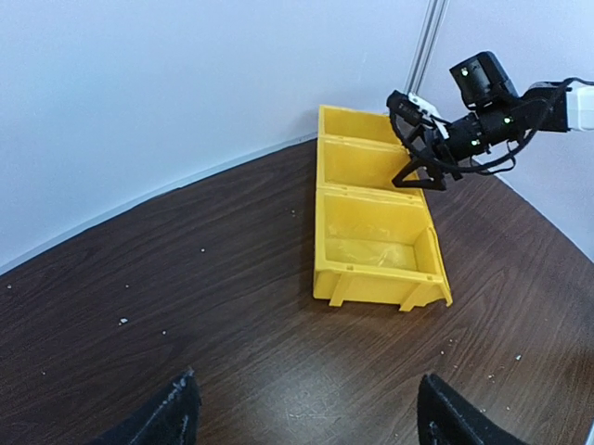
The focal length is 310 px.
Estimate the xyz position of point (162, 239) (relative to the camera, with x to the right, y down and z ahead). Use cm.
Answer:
(-19.4, 1.1, 39.9)

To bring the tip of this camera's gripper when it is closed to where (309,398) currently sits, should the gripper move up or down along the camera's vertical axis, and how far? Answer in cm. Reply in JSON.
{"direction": "down", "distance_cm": 11.7}

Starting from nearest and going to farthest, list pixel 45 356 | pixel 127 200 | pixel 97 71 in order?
pixel 45 356 < pixel 97 71 < pixel 127 200

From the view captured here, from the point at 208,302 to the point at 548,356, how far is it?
47.6cm

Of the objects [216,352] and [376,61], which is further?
[376,61]

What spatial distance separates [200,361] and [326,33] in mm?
543

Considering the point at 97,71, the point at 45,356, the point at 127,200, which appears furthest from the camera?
the point at 127,200

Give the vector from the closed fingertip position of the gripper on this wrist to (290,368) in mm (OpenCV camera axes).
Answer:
(-17, 92, 216)

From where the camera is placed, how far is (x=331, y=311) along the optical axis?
0.36m

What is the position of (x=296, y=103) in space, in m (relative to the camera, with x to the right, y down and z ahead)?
(-0.015, -0.241, 0.553)

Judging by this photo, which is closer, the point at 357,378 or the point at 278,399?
the point at 278,399

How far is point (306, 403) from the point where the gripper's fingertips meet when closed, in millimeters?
228

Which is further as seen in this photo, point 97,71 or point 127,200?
point 127,200

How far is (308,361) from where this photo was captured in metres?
0.32

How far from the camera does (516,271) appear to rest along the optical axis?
1.416 ft

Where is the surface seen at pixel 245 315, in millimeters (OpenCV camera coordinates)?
(-67, 95, 344)

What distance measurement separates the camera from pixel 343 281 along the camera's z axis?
0.33 meters

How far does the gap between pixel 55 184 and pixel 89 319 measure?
0.656 ft

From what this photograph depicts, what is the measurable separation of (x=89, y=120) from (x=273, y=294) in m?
0.34

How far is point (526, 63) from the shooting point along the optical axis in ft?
1.58

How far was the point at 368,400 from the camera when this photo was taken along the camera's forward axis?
29.3cm

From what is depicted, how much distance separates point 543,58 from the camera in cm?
44.6

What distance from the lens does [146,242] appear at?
0.39 meters

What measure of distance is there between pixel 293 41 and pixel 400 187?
0.977 feet

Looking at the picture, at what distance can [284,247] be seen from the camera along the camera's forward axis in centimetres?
41.5

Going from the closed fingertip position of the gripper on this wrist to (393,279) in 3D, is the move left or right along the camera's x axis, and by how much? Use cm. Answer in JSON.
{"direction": "right", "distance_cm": 9.4}

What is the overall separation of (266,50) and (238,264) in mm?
334
